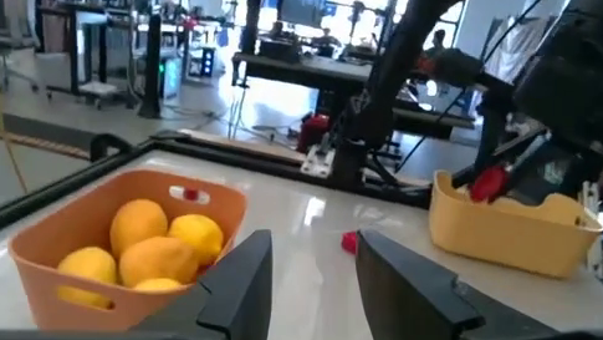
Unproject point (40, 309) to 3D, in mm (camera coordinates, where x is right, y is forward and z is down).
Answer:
(-195, 284, 104)

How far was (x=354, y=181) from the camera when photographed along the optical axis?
0.73 meters

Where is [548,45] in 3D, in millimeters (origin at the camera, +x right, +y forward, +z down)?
(192, 325, -96)

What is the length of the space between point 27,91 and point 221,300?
548.8 cm

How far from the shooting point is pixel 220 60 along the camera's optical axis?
17.585 ft

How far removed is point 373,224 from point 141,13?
4.67 meters

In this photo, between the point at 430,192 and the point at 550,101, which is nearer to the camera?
the point at 550,101

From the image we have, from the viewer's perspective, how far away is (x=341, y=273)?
477 mm

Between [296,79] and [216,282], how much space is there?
1.31m

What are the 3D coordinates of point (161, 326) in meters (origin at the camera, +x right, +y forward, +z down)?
(-0.021, 0.058, 0.023)

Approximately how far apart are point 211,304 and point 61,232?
341mm

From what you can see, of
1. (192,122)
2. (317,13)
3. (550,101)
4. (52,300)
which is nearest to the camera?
(52,300)

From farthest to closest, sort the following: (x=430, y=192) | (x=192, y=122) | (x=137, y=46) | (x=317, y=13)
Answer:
(x=137, y=46) > (x=192, y=122) > (x=317, y=13) > (x=430, y=192)

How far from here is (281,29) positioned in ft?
4.39

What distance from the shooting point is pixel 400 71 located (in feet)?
1.95

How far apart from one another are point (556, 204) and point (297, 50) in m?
0.97

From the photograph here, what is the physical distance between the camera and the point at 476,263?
0.56m

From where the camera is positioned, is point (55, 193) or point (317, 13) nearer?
point (55, 193)

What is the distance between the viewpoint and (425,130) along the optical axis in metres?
1.28

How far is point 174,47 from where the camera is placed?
4642mm

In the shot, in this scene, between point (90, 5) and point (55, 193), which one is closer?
point (55, 193)

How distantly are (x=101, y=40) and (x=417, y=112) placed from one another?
171.37 inches

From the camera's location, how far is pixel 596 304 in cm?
51.1
